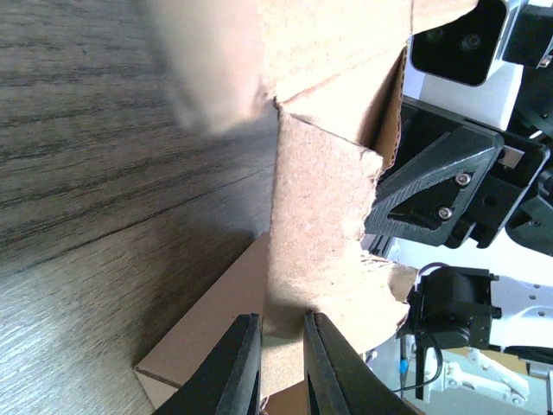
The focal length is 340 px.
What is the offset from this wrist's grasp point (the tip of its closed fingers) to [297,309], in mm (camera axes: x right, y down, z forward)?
(4, -7, -1)

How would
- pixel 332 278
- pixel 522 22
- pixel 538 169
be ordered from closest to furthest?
pixel 332 278, pixel 522 22, pixel 538 169

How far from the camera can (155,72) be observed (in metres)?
0.14

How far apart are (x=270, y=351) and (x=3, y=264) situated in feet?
0.27

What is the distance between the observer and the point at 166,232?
0.15 metres

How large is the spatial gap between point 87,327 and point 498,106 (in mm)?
219

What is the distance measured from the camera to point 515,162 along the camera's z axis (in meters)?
0.18

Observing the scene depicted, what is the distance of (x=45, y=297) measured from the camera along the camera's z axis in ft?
0.35

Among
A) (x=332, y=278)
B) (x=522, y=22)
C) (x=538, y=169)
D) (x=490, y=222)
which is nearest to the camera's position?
(x=332, y=278)

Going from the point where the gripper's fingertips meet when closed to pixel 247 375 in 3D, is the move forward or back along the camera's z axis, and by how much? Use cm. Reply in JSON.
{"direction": "back", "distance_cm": 2.2}

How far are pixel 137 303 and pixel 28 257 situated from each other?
4.8 centimetres

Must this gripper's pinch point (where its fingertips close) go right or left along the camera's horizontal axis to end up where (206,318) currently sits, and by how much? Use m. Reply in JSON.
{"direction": "left", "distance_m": 0.036}

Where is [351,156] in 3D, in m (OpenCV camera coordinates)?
(0.017, -0.013, 0.082)

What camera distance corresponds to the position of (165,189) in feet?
0.50

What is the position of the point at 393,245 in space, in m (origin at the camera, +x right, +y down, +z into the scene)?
(0.221, 0.069, 0.658)

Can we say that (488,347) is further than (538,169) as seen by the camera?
Yes

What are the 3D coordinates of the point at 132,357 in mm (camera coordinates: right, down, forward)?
(-61, 61, 139)

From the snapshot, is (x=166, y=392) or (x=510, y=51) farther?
(x=510, y=51)

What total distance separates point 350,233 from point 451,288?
0.35 meters

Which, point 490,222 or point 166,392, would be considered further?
point 490,222

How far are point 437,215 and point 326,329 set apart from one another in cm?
12.5

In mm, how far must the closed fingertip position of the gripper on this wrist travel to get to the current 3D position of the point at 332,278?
21

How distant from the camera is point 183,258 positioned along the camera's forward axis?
0.537 ft

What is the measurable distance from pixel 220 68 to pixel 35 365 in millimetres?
155

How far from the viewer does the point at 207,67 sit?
0.17 metres

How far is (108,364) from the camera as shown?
0.424 ft

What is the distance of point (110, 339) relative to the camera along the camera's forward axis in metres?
0.13
